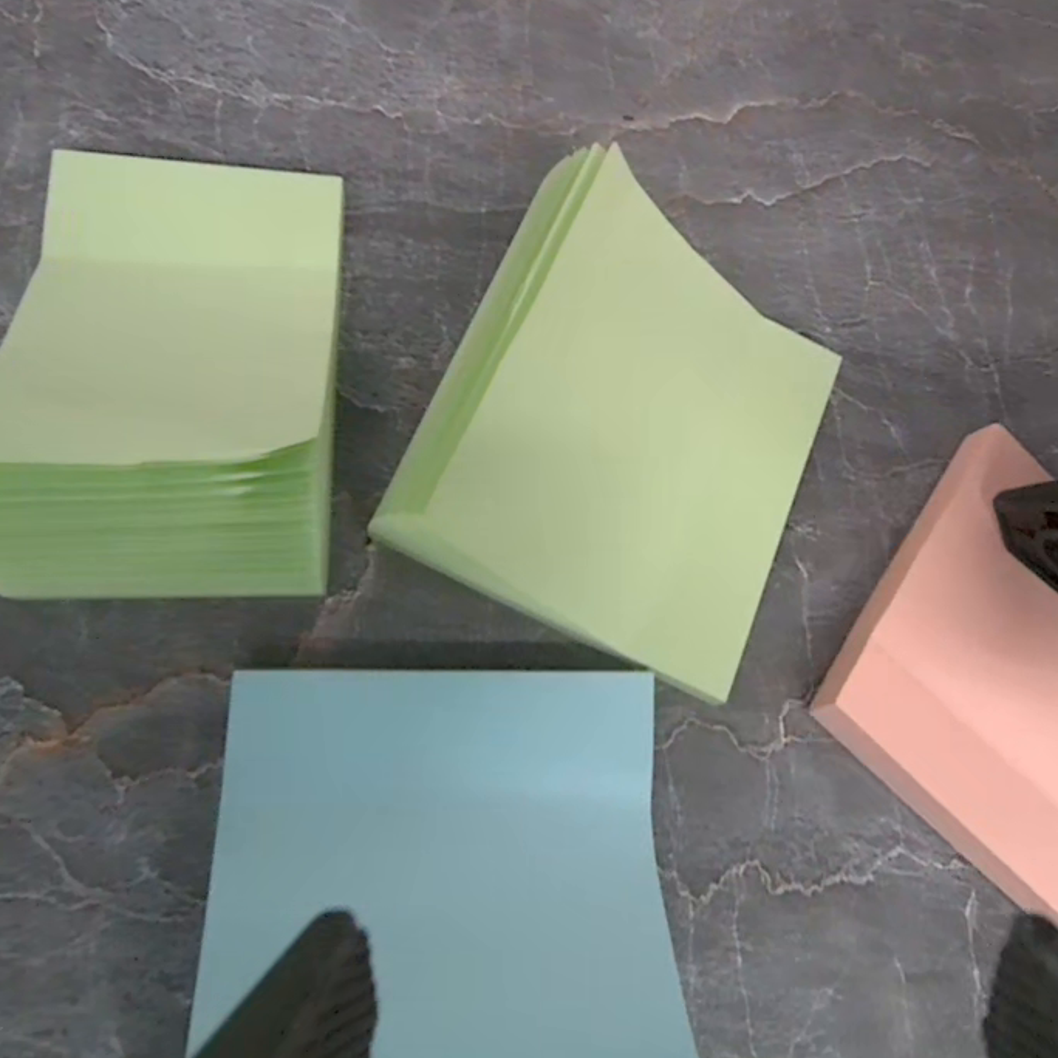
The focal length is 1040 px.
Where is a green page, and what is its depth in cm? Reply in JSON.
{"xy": [604, 506], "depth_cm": 19.6}
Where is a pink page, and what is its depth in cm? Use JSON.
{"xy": [1006, 720], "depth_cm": 22.2}
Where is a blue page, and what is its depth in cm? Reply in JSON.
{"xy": [440, 803], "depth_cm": 18.2}
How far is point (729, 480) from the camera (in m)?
0.213
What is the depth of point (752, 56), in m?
0.256
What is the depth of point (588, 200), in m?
0.192
